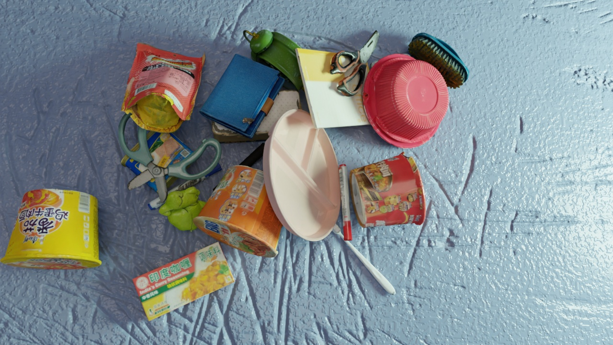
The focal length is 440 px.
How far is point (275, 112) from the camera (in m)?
0.796
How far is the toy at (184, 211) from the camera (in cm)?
76.0
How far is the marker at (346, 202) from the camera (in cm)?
83.0
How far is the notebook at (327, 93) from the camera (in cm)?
82.5
